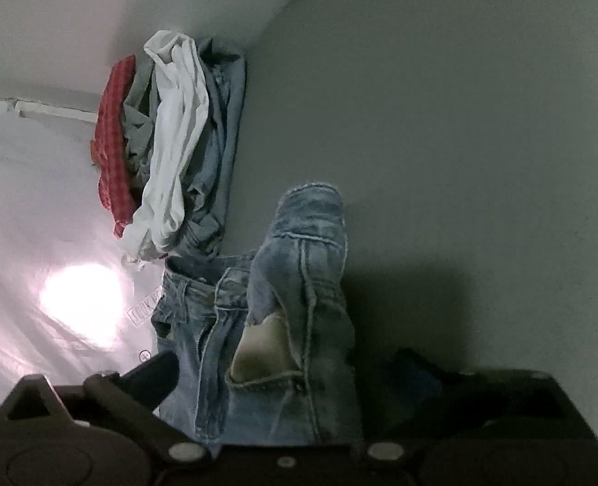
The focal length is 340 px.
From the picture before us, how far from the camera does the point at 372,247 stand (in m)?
0.176

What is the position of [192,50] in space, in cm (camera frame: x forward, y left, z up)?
(39.4, 14.0, 26.3)

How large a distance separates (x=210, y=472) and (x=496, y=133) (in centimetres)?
14.7

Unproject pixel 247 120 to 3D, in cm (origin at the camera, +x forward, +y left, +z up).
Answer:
(40.7, 6.4, 15.4)

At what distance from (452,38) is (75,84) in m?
0.657

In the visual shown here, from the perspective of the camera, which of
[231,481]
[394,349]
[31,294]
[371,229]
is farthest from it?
[31,294]

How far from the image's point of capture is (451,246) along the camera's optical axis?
13.2 centimetres

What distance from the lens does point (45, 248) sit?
21.02 inches

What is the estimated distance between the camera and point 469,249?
0.124 meters

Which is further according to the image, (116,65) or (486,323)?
(116,65)

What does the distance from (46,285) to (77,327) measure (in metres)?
0.104

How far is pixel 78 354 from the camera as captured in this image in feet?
1.788

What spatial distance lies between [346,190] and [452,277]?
3.74 inches

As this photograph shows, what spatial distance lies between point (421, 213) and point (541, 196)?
0.194ft

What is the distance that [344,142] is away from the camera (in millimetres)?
216

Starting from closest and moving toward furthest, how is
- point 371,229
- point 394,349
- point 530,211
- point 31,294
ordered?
point 530,211
point 394,349
point 371,229
point 31,294

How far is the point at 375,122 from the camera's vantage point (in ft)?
0.629

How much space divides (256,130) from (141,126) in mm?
159

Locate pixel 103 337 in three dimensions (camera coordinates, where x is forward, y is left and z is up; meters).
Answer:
(0.581, 0.388, -0.182)

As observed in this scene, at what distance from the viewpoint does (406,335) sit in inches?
5.68

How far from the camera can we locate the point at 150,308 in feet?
2.099

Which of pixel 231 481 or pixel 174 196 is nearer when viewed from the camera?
pixel 231 481

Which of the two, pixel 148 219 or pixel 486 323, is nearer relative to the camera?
pixel 486 323
